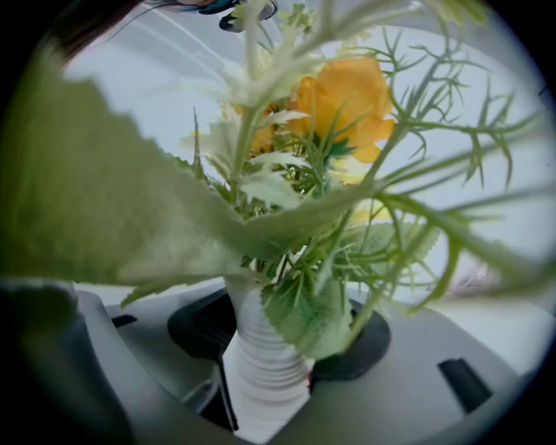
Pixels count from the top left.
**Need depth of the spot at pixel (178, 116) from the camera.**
~32 centimeters

